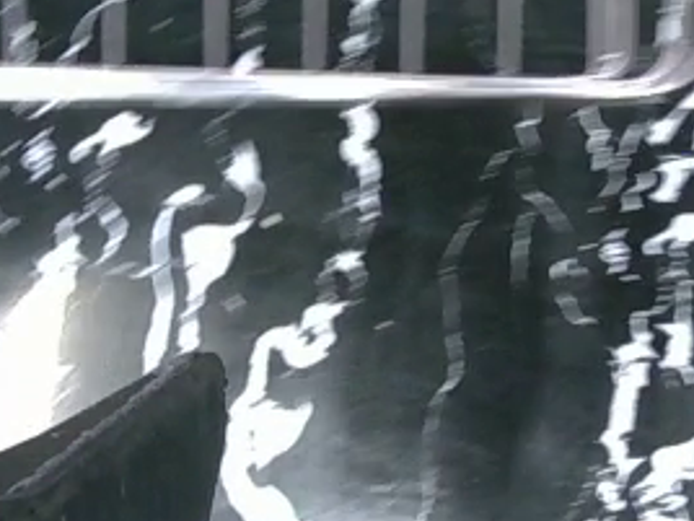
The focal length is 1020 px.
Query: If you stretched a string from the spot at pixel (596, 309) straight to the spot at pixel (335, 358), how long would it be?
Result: 8.8 centimeters
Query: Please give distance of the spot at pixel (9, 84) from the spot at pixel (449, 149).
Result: 14.3 centimeters
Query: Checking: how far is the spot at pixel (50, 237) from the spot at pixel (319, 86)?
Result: 9.9 centimeters
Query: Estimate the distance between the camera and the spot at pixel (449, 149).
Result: 33.7 centimeters
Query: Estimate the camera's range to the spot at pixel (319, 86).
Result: 34.0 centimeters
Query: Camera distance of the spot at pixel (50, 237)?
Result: 34.7 centimeters
